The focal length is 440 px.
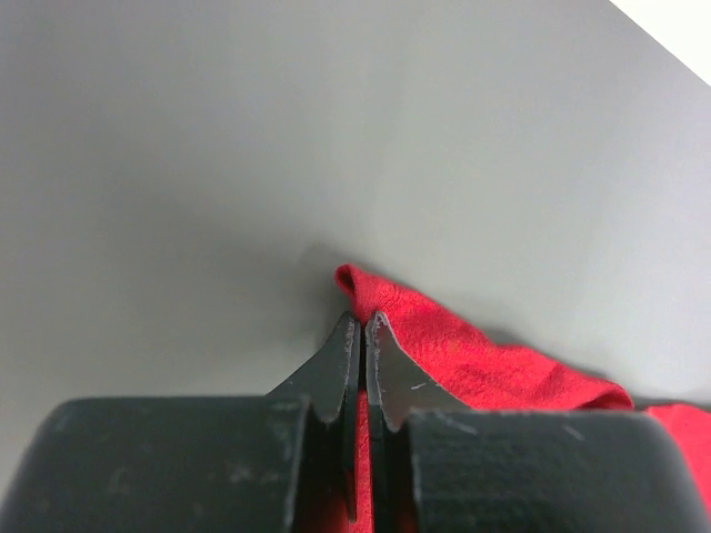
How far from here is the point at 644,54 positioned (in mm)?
199

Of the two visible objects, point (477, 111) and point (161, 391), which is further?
point (477, 111)

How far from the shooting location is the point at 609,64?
7.50 inches

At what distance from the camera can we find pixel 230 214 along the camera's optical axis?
0.135 m

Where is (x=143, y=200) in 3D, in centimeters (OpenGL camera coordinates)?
(-6.2, 1.9, -12.4)

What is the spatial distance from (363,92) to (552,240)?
0.358 feet

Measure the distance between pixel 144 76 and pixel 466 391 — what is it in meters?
0.160

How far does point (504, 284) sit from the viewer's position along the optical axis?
18.7cm

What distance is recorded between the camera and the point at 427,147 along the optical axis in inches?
6.27

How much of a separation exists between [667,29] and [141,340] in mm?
254

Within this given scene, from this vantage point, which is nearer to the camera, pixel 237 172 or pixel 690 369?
pixel 237 172

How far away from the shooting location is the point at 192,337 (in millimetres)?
136

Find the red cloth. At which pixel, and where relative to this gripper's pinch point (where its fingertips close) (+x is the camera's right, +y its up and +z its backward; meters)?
(466, 361), offset (0.042, -0.020, -0.030)

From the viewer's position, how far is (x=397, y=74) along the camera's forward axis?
14.9 centimetres

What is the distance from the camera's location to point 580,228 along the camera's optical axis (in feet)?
0.660

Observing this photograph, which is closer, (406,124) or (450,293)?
(406,124)

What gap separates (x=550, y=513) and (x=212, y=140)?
0.417 feet

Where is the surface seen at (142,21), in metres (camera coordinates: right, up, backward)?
(-0.059, 0.066, -0.116)
